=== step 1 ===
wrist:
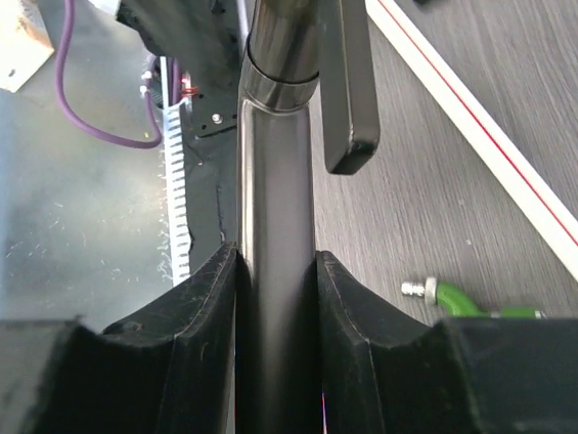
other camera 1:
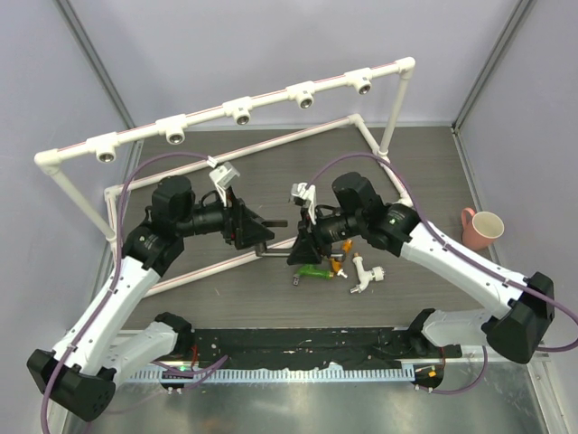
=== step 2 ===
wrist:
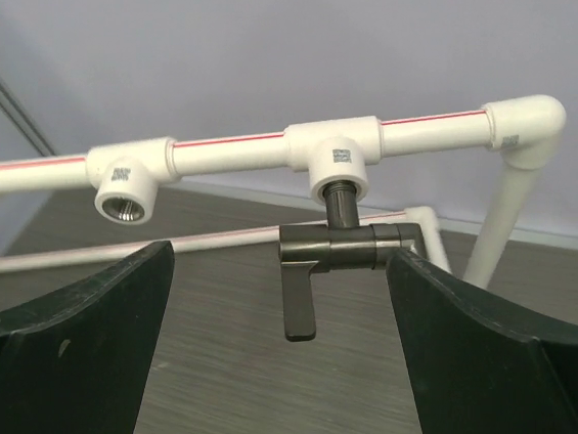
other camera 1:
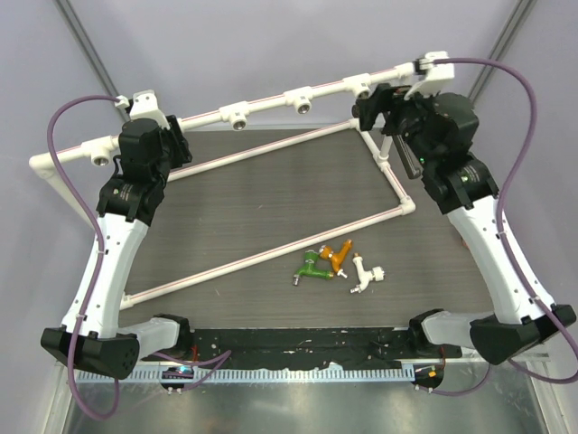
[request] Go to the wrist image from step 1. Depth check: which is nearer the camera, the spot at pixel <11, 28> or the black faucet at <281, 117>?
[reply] The black faucet at <281, 117> is nearer.
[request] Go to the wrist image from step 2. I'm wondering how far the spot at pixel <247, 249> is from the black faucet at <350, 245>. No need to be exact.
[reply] ~0.48 m
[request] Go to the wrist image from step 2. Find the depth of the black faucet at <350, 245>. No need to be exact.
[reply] 0.23 m or so.
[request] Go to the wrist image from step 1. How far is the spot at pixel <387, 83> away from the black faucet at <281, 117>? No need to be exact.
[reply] Somewhere around 0.28 m.
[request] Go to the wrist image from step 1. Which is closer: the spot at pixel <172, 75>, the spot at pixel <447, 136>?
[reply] It looks like the spot at pixel <447, 136> is nearer.
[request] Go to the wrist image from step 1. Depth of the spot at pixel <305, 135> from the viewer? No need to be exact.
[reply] Its depth is about 0.14 m.
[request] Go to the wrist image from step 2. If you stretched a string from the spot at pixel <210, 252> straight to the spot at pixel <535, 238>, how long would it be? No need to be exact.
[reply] My estimate is 0.54 m.
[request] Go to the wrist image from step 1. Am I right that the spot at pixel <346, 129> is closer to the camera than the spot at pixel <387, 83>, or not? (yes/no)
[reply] Yes
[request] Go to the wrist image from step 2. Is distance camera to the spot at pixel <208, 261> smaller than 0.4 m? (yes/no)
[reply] No
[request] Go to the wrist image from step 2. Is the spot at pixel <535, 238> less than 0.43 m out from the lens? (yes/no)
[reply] No
